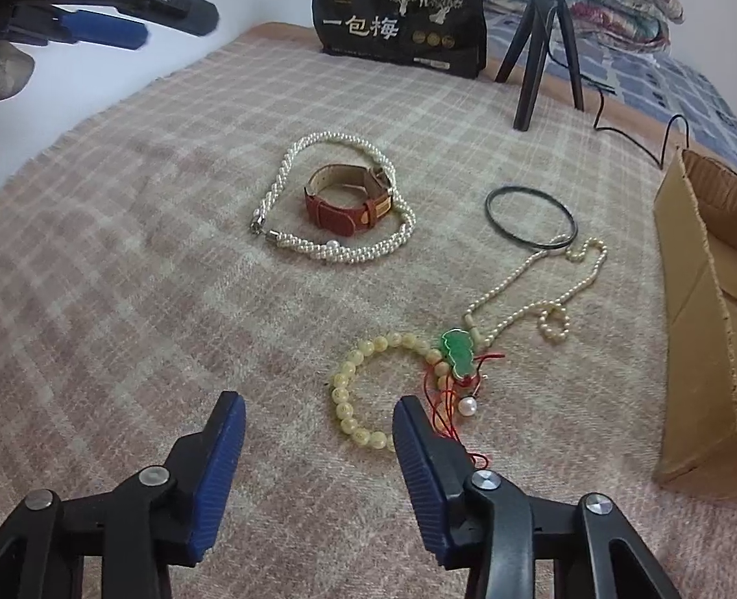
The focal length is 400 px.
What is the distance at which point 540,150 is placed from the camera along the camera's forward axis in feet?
1.07

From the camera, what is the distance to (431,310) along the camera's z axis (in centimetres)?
21.5

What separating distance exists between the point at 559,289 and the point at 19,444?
1.096 feet

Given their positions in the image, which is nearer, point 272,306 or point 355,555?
point 355,555

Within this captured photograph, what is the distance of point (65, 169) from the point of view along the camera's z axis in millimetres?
321

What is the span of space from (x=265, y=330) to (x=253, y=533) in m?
0.10

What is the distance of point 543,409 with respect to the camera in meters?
0.18

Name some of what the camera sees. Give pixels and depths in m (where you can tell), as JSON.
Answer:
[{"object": "green pendant", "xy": [457, 352], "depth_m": 0.195}, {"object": "yellow bead bracelet", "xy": [357, 396]}, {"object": "open cardboard box", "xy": [699, 331]}]

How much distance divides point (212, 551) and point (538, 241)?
0.26 meters

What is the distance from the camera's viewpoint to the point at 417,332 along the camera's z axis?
0.677ft

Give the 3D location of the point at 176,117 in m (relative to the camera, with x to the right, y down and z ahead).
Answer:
(-0.206, -0.202, 0.369)

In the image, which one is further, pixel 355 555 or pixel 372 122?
pixel 372 122

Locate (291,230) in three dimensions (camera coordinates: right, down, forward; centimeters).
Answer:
(-4.9, -4.5, 25.4)

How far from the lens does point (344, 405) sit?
17.8 centimetres

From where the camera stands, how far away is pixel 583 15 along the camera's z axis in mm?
758

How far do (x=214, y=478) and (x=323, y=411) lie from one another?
0.10 metres

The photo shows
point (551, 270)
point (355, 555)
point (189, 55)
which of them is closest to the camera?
point (355, 555)

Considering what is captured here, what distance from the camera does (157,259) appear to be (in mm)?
239
